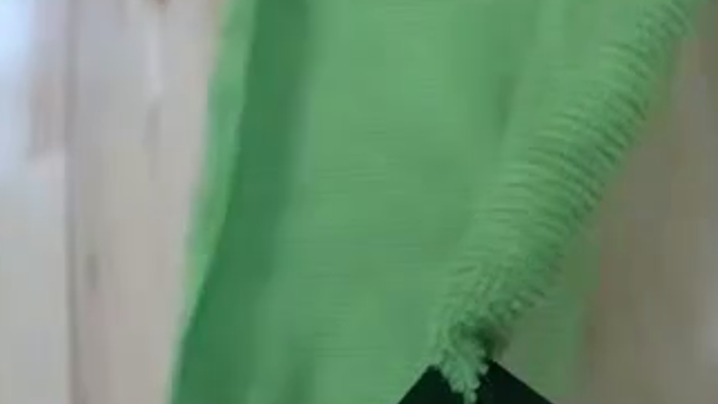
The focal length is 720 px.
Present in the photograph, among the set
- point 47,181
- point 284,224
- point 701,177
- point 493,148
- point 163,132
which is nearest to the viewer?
point 701,177

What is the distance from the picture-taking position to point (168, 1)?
0.26 meters

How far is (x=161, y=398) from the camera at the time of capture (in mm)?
230

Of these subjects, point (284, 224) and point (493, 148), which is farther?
point (284, 224)

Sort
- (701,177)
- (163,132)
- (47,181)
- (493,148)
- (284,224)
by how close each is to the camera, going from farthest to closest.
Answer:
(47,181) > (163,132) > (284,224) > (493,148) > (701,177)

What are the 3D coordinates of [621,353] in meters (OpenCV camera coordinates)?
(0.060, 0.034, 0.160)

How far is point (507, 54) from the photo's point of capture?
0.19 meters

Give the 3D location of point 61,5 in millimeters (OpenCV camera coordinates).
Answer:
(-116, -76, 294)

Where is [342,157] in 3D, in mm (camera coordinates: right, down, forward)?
(-5, -12, 209)

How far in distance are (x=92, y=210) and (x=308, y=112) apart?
0.319 ft

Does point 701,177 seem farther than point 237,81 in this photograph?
No

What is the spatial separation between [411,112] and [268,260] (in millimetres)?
60

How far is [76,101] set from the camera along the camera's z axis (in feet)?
0.92

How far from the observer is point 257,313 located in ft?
0.70

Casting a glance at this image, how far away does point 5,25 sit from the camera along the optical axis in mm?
312

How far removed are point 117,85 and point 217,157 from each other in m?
0.06

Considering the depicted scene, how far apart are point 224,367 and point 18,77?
16.3 cm

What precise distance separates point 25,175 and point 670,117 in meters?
0.24

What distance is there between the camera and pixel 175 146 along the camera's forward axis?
24.8cm

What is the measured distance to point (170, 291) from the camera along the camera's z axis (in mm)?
236

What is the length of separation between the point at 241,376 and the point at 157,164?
8.2 cm

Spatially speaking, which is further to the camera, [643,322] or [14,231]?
[14,231]

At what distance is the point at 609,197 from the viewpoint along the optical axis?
0.17m
